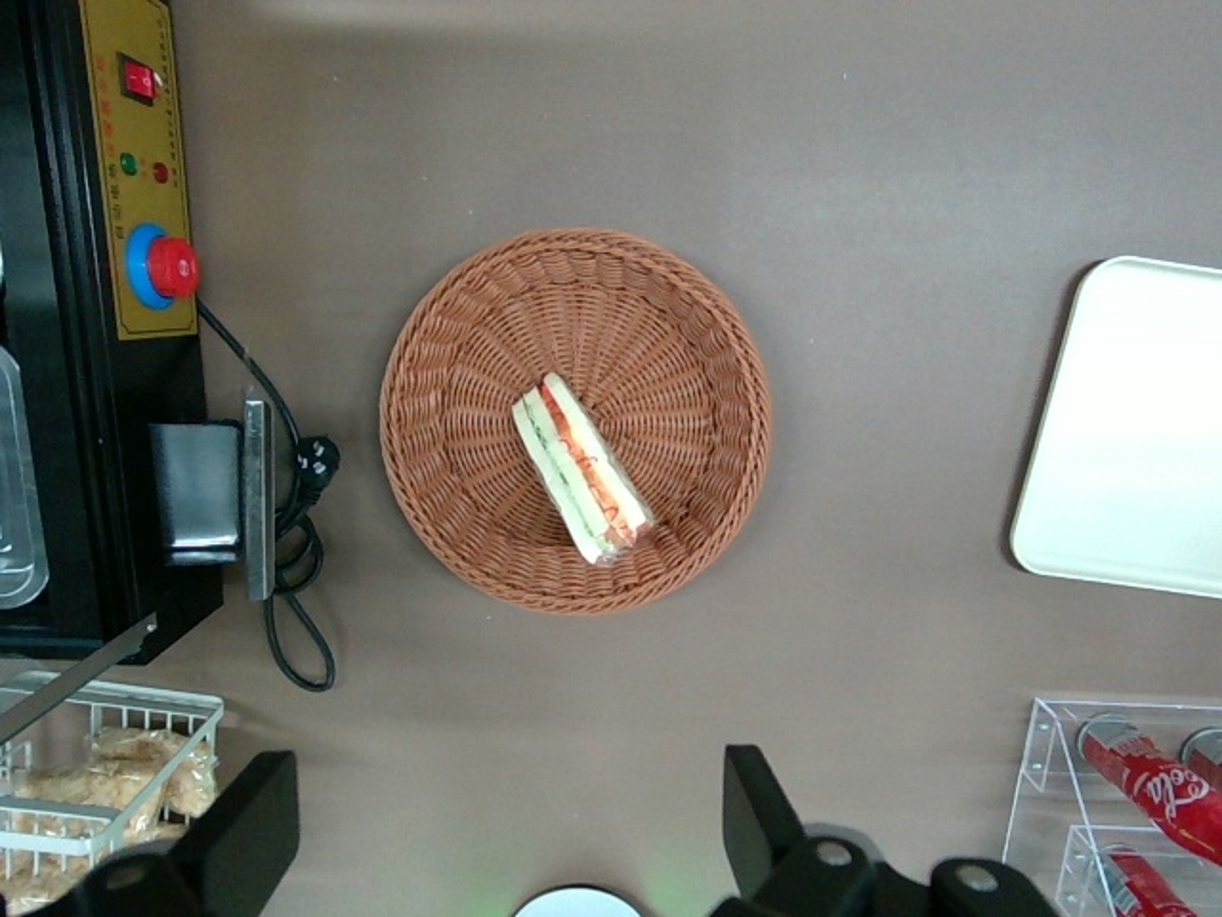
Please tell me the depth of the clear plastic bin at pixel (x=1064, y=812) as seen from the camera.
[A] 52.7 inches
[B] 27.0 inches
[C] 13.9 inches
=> [B]
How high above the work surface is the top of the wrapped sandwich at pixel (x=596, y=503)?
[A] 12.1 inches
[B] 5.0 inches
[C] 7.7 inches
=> [B]
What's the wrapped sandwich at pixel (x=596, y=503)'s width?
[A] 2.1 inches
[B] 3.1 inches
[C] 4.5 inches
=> [A]
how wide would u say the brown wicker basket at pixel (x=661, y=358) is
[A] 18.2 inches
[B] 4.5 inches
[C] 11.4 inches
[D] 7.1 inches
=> [C]
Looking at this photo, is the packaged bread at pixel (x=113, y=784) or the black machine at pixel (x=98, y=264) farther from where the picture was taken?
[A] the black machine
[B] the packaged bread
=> [B]
